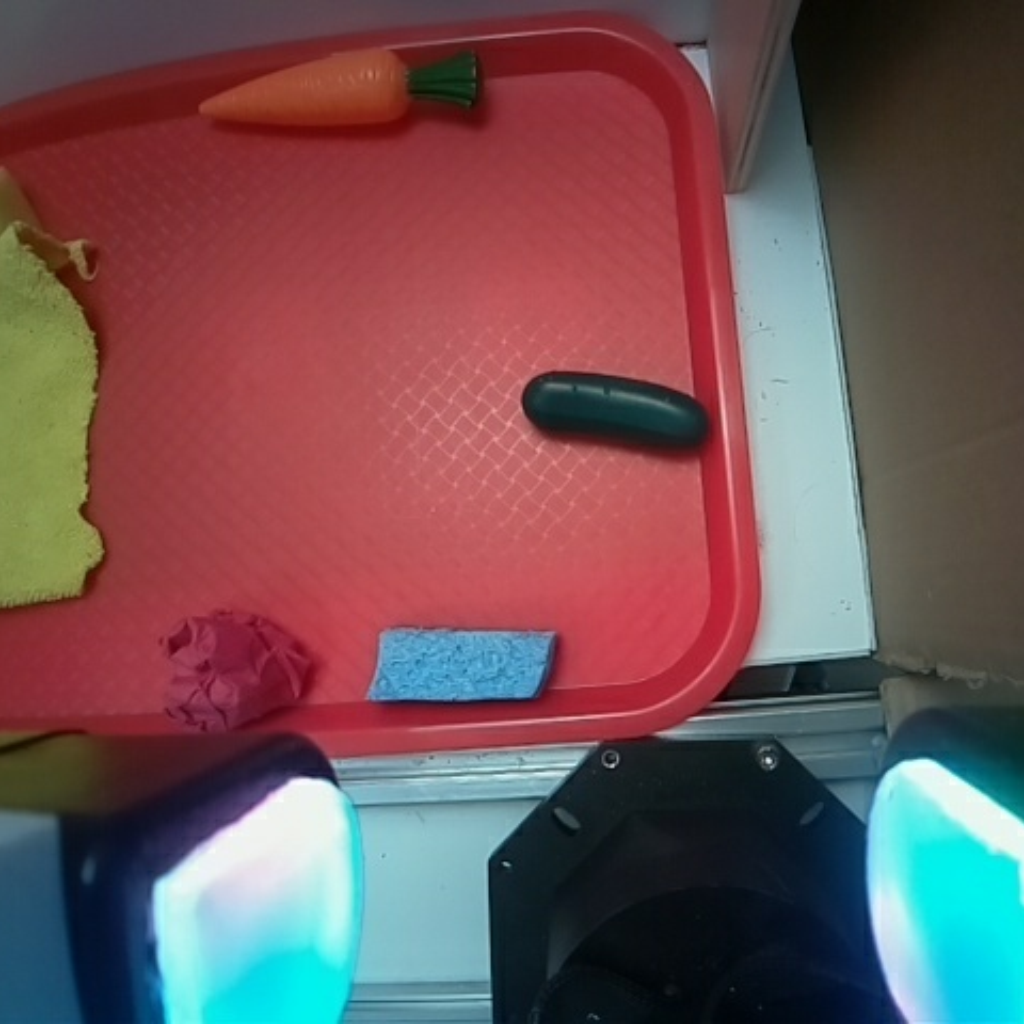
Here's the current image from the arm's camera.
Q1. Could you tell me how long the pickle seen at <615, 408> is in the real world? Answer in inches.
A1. Around 2.9in

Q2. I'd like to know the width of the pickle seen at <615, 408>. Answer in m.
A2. Around 0.027m

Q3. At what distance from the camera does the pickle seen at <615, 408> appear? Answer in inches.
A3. Around 10.8in

